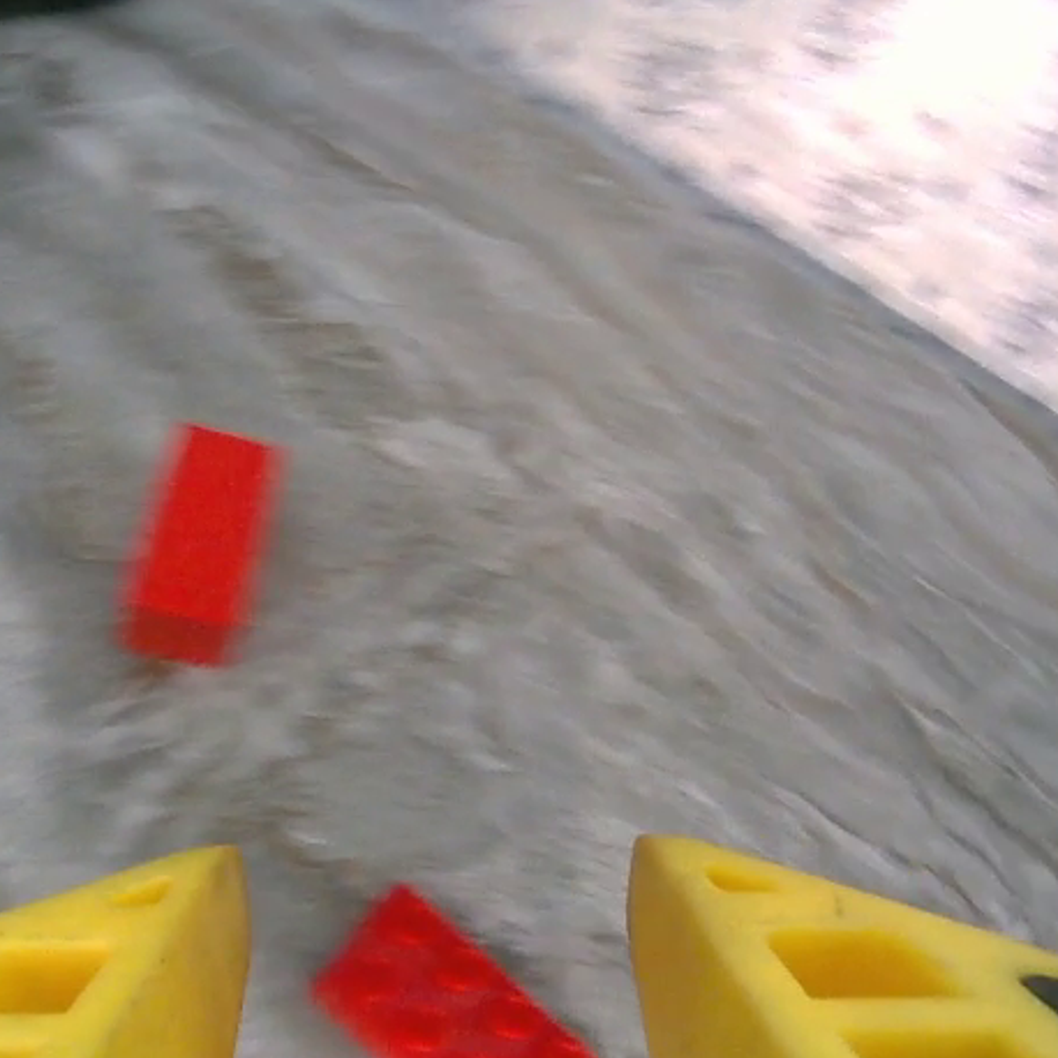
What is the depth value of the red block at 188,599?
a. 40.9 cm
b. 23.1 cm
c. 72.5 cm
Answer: b
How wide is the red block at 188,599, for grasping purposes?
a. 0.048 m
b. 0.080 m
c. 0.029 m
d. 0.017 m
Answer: c
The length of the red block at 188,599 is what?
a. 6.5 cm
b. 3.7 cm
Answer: a
